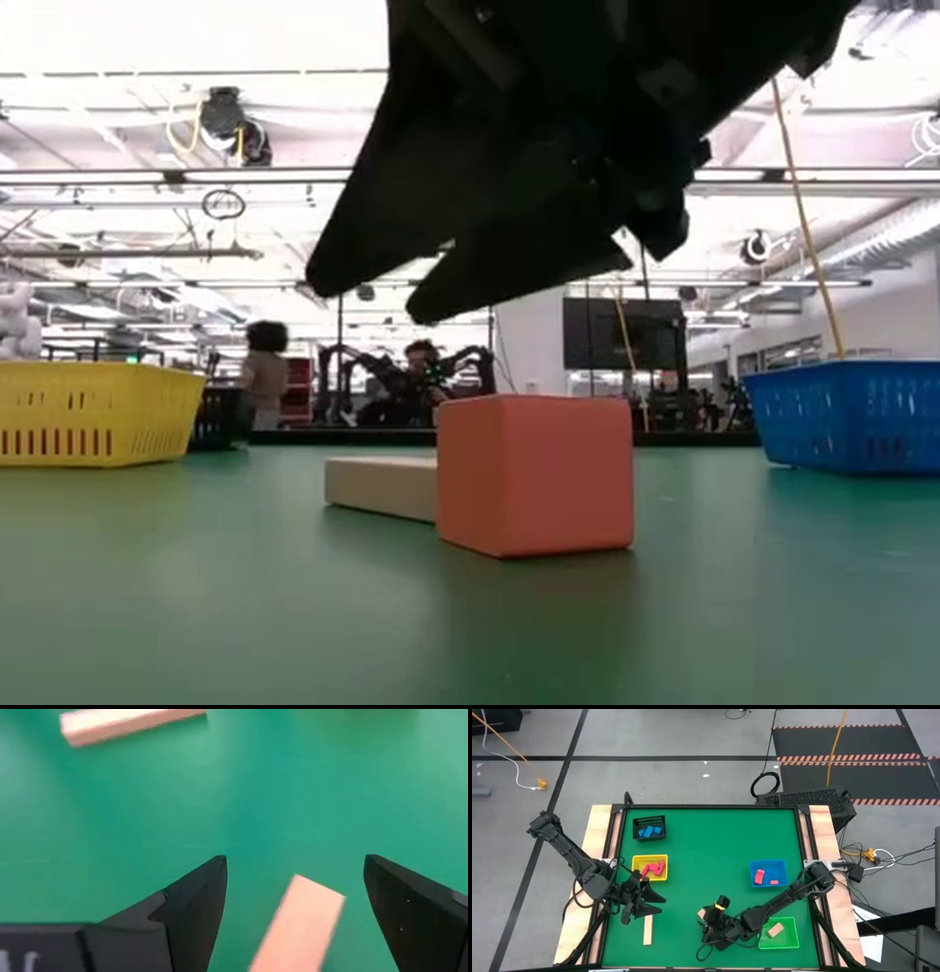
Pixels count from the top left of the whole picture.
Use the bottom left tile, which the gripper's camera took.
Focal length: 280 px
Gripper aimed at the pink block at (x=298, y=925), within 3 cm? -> No
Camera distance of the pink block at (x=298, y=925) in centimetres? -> Its depth is about 16.2 cm.
